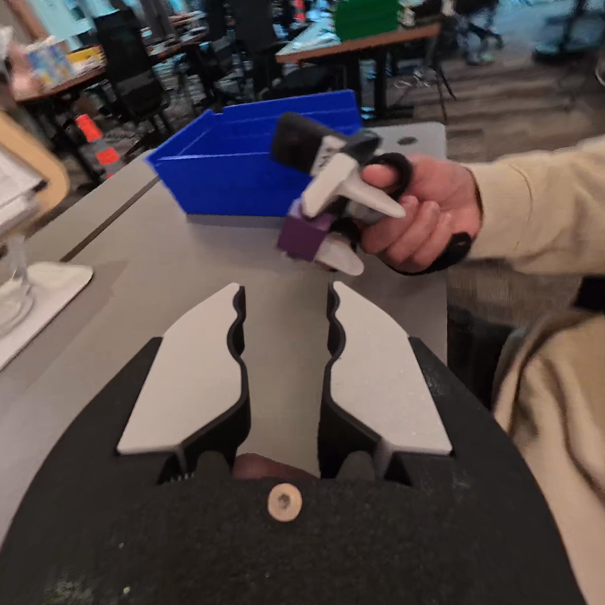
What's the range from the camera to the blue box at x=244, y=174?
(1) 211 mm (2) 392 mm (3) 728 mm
2

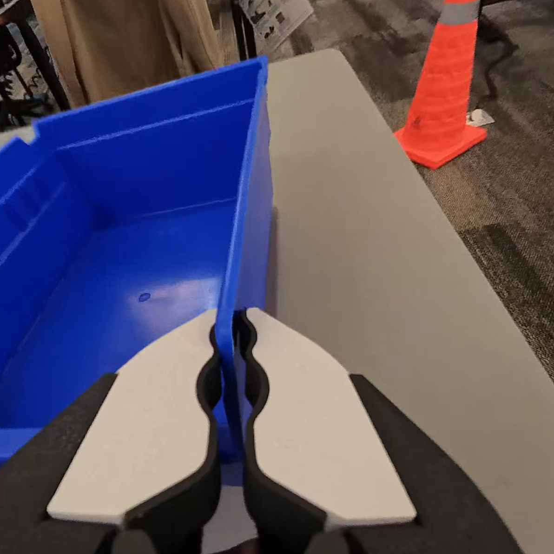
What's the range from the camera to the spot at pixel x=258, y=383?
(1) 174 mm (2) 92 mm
2

